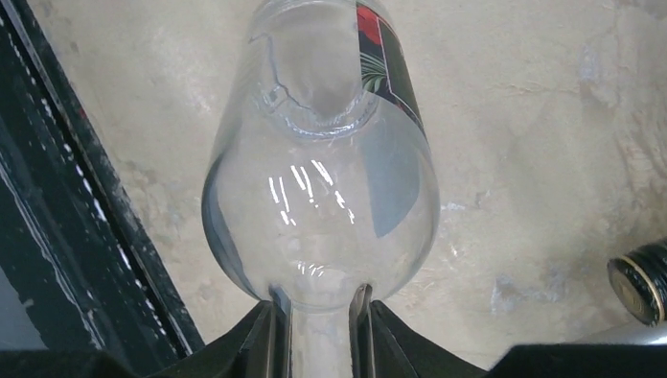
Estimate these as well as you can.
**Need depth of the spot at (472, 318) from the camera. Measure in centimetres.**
Somewhere near 32.5 cm.

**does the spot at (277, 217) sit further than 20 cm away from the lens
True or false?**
False.

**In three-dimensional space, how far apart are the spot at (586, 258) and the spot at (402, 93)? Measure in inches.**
Around 9.3 in, point to point.

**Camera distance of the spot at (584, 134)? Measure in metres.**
Somewhere near 0.296 m.

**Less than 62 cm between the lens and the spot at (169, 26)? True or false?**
True.

